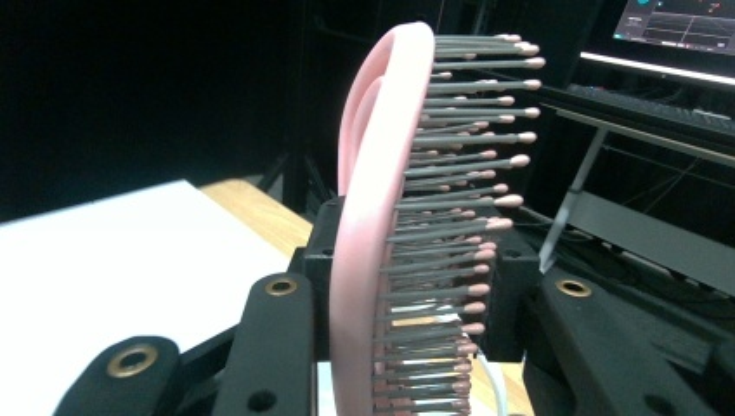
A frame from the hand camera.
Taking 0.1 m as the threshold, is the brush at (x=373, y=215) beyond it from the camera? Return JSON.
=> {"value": false}
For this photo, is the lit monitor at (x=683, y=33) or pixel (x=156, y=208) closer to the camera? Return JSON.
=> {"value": "pixel (x=156, y=208)"}
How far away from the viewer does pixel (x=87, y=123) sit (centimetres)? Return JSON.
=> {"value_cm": 103.6}
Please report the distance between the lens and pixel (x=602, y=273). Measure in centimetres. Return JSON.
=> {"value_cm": 165.1}
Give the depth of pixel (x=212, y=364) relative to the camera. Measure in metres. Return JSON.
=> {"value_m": 0.064}
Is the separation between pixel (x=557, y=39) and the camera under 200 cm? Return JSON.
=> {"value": true}
